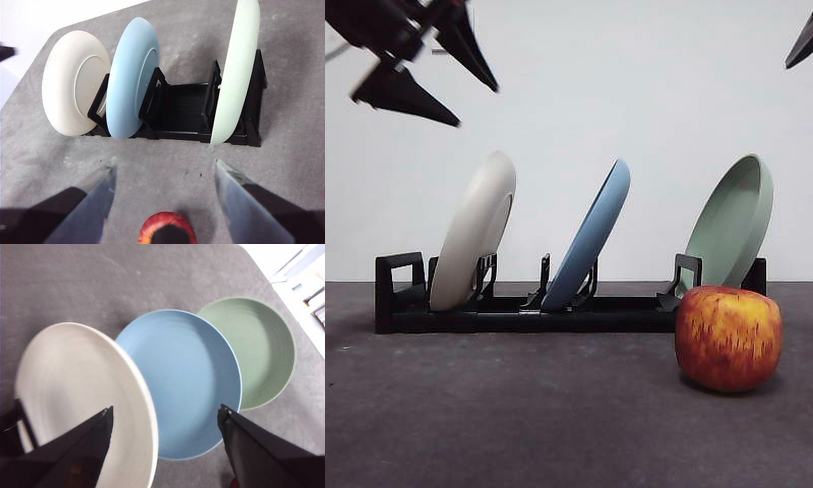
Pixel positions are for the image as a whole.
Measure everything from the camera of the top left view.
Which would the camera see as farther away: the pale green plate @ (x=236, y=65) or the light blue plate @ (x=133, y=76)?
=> The light blue plate, I'd say.
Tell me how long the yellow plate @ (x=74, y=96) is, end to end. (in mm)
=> Somewhere around 192 millimeters.
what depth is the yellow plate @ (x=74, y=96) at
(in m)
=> It's 0.407 meters away.
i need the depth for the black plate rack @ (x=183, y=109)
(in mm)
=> Somewhere near 431 millimeters.
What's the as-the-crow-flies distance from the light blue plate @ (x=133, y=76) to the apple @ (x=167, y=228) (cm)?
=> Just about 19.6 centimeters.
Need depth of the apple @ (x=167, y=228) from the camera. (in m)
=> Estimated at 0.275 meters.
